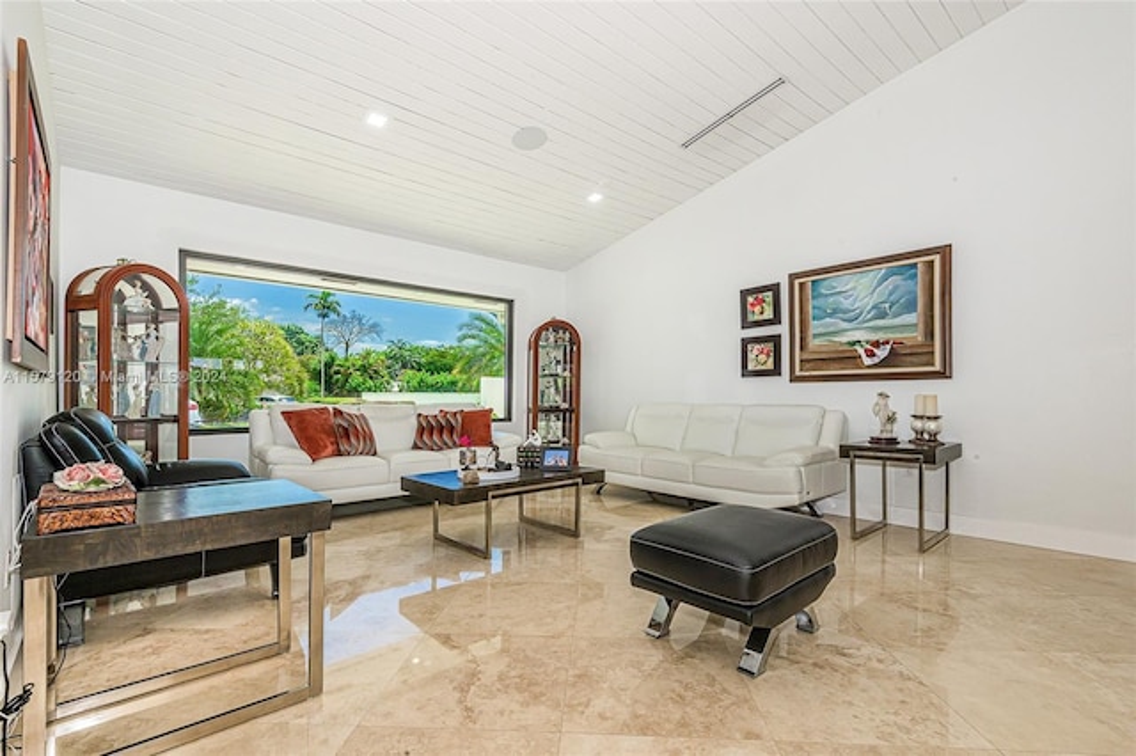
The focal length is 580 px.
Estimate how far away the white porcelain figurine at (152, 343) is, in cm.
404.7
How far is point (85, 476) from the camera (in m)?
1.564
